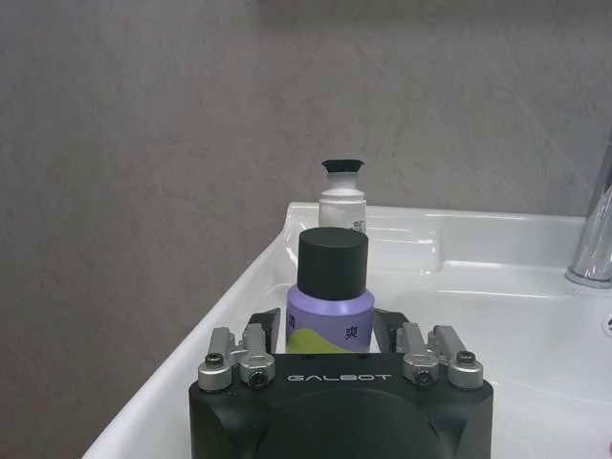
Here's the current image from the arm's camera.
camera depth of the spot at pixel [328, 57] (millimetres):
495
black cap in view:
yes
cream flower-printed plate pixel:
not found
